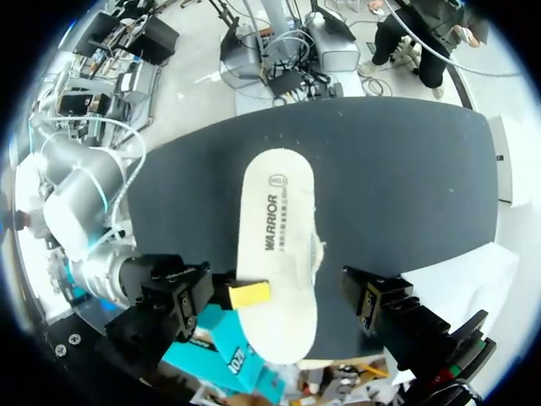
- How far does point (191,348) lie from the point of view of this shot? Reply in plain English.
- 43.4 centimeters.
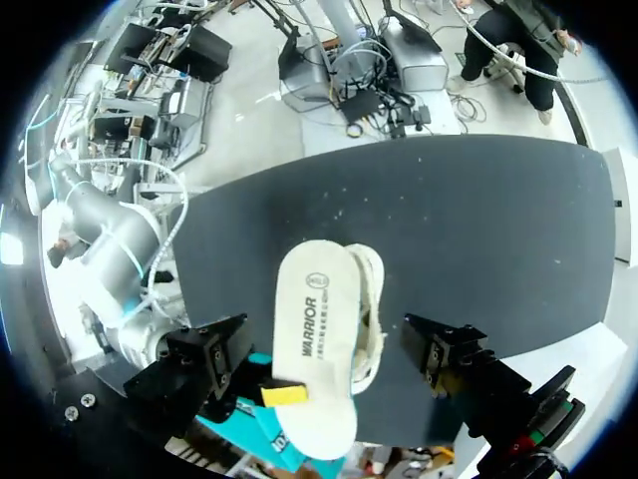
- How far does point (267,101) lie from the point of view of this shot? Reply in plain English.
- 114.8 centimeters.
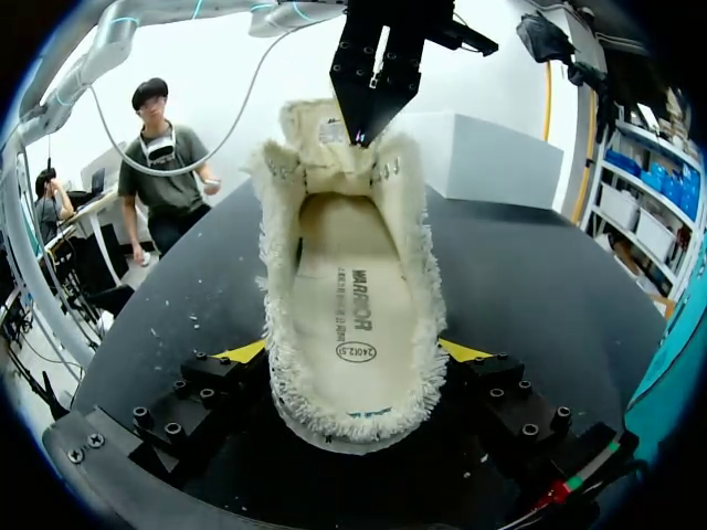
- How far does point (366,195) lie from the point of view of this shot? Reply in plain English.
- 19.6 centimeters.
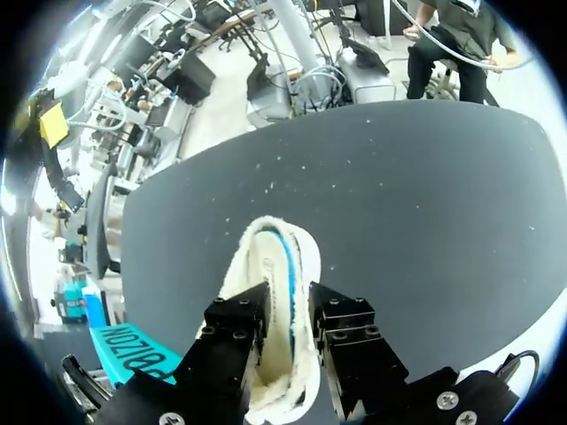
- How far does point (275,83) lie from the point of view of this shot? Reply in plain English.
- 82.6 centimeters.
